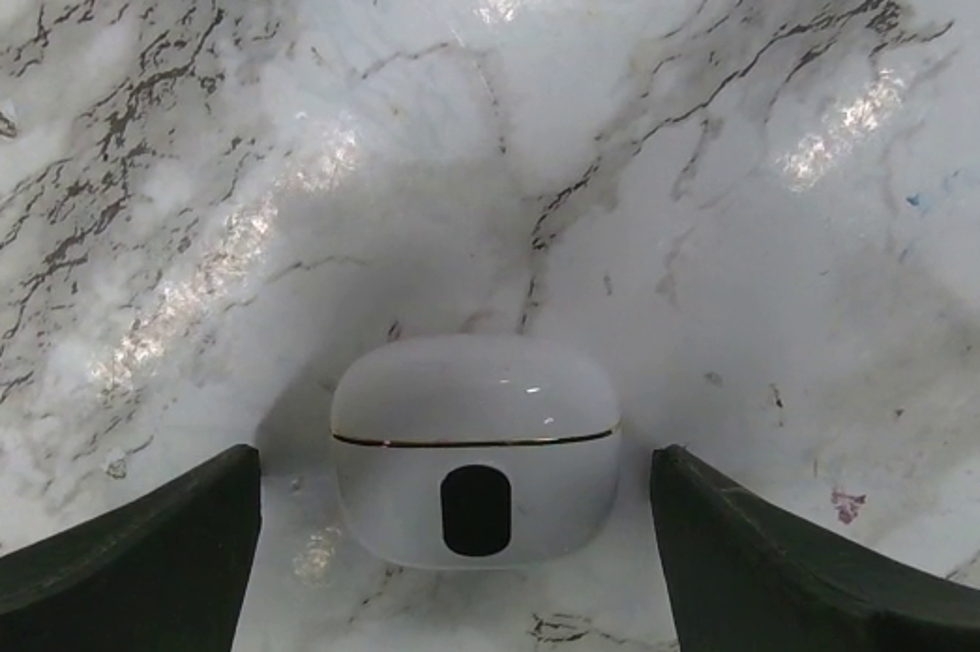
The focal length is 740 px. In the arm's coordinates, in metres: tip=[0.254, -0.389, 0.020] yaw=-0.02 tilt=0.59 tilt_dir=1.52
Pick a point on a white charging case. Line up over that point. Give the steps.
White charging case: pixel (476, 443)
Where the gripper would land: (457, 461)
Gap right in the picture ≈ 0.004 m
Gap up in the picture ≈ 0.012 m
Picture right, in the arm's axes = (cos(yaw), sin(yaw)) = (cos(-0.02), sin(-0.02)) = (1.000, -0.020)
Picture up, in the arm's axes = (-sin(yaw), cos(yaw)) = (0.020, 1.000)
Move = gap right × picture right + gap up × picture up = 0.004 × (1.000, -0.020) + 0.012 × (0.020, 1.000) = (0.004, 0.012) m
New position = tip + move = (0.254, -0.389) + (0.004, 0.012) = (0.258, -0.377) m
Distance to move = √(0.004² + 0.012²) = 0.013 m
Lined up already (within 0.02 m)? 0.013 < 0.02, so yes
